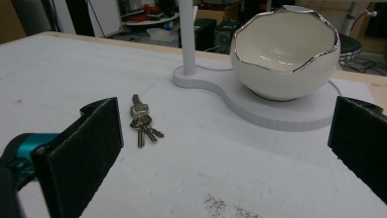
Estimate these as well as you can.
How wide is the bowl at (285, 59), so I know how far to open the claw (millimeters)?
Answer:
127 millimeters
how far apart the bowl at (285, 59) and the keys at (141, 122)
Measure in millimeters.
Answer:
231 millimeters
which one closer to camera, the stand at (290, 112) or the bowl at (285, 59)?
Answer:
the stand
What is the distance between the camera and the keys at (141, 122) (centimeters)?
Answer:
27.6 centimeters
